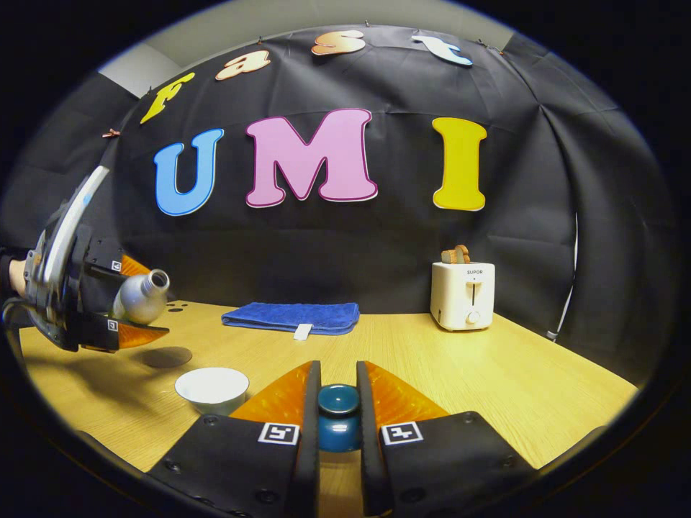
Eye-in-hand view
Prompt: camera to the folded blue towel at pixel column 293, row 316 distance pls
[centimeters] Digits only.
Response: 57.3

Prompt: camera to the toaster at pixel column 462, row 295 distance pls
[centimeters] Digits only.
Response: 43.5

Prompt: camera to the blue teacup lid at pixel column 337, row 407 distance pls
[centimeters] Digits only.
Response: 8.6

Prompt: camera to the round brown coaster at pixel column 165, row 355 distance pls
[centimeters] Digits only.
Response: 29.0

